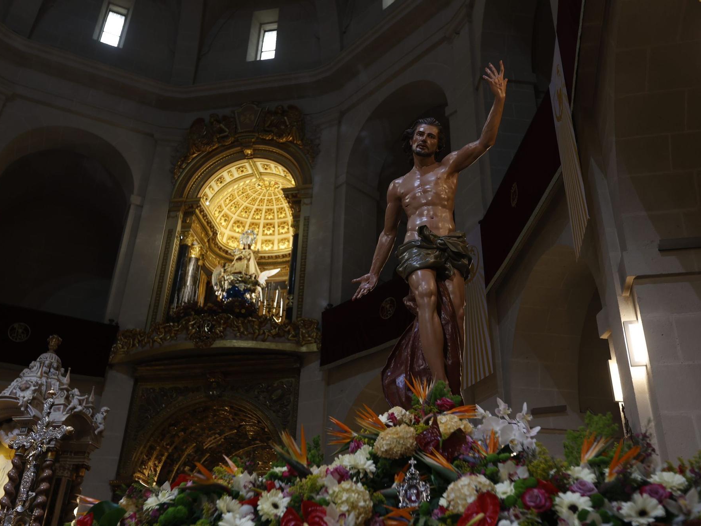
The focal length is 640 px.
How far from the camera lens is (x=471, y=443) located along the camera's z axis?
208 cm

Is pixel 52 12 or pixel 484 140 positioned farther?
pixel 52 12

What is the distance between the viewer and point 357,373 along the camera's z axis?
1002 centimetres

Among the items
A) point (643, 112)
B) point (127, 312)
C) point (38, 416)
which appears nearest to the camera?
point (643, 112)

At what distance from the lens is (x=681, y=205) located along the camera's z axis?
471 centimetres

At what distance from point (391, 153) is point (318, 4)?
3892mm

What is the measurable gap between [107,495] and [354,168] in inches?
282

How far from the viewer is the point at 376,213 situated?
12.9m

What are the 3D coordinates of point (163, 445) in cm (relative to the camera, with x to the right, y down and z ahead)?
(-323, 316, 1120)

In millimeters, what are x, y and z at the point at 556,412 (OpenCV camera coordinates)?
(2289, 1664, 7150)

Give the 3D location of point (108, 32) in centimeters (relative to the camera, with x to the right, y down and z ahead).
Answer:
(-547, -520, 1461)

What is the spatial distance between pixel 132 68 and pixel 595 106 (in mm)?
11645

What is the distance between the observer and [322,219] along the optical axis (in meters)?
12.2

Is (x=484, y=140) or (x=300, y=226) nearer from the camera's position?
(x=484, y=140)

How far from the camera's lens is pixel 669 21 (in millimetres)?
4436

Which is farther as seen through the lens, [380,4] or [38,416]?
[380,4]

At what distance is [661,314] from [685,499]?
3.14m

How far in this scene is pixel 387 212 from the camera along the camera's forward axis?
173 inches

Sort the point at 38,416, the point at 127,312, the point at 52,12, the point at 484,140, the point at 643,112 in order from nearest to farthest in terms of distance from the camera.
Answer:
the point at 484,140
the point at 643,112
the point at 38,416
the point at 127,312
the point at 52,12

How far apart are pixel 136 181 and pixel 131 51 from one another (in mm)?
3322

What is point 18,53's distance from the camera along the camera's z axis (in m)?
12.7

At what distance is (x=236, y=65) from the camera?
14.6m

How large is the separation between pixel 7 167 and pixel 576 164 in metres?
12.0
